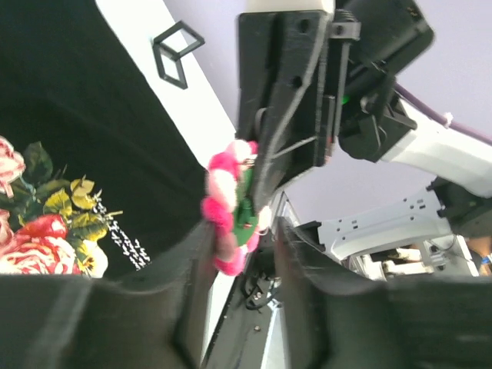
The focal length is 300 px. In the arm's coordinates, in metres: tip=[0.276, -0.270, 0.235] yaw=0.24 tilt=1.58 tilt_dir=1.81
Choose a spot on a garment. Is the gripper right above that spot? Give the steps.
Garment: at (75, 96)
Going straight down, the gripper lands at: (232, 226)
Gap right in the picture ≈ -0.048 m
Gap up in the picture ≈ 0.235 m
Picture right, in the arm's axes = (cos(yaw), sin(yaw)) = (cos(0.24), sin(0.24)) = (0.971, 0.238)
Picture up, in the arm's axes = (-sin(yaw), cos(yaw)) = (-0.238, 0.971)
Move = gap right * picture right + gap up * picture up = -0.048 * (0.971, 0.238) + 0.235 * (-0.238, 0.971) = (-0.103, 0.217) m
Goal = tip + move = (0.276, -0.270) + (-0.103, 0.217) = (0.173, -0.053) m
Distance to move = sqrt((-0.103)^2 + 0.217^2) = 0.240 m
Lined up (within 0.02 m)? 0.240 >= 0.02, so no
